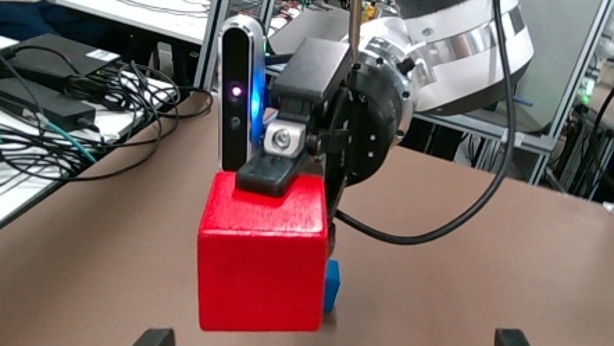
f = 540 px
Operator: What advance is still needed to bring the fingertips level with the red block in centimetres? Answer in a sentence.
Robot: The along-axis distance from the fingertips to the red block works out to 14.0 cm.
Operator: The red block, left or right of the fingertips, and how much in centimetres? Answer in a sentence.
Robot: To be in line with the red block, the fingertips should slide 5.1 cm left.
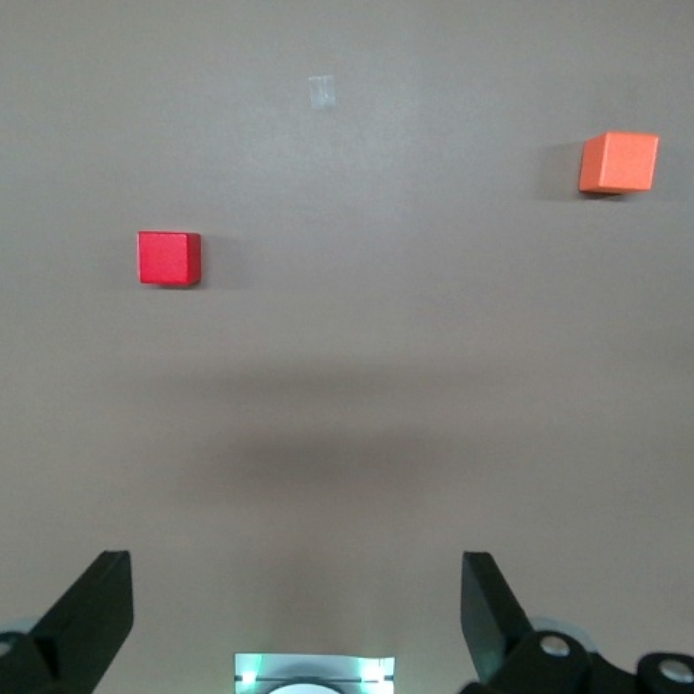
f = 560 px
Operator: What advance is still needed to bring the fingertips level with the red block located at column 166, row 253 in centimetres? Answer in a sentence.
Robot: The along-axis distance from the fingertips to the red block located at column 166, row 253 works out to 38.0 cm.
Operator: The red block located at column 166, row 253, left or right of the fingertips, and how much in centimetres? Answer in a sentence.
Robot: To be in line with the red block located at column 166, row 253, the fingertips should slide 14.9 cm left.
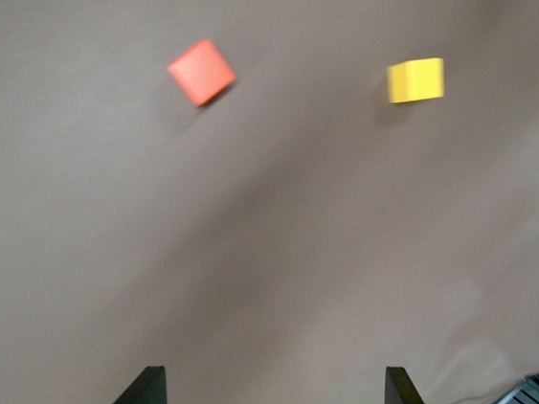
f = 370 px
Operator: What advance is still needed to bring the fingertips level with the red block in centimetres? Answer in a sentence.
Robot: The along-axis distance from the fingertips to the red block works out to 26.0 cm.
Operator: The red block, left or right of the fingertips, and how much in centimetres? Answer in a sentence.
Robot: To be in line with the red block, the fingertips should slide 10.0 cm left.
